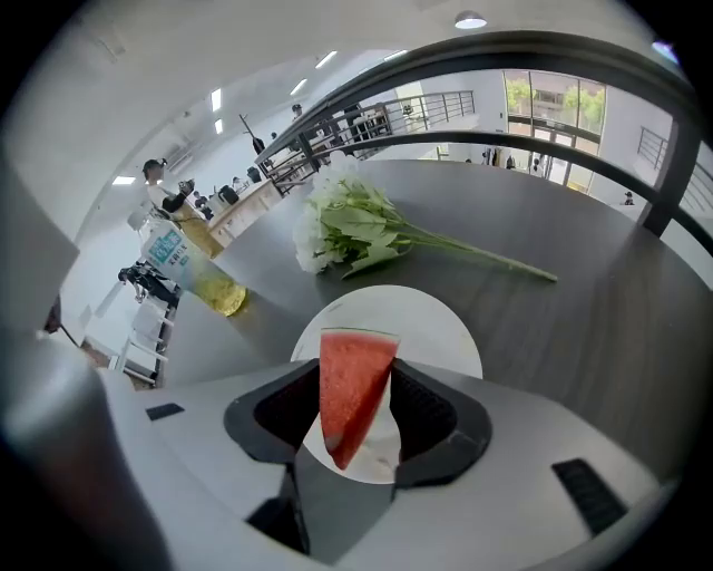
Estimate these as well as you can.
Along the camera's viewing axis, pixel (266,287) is 25.5 centimetres out.
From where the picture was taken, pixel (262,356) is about 17.3 centimetres away.
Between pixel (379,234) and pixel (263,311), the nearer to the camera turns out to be pixel (379,234).
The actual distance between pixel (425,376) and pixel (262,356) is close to 18.2 centimetres.
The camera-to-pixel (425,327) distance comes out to 11.8 centimetres.
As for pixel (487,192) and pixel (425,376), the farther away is pixel (487,192).
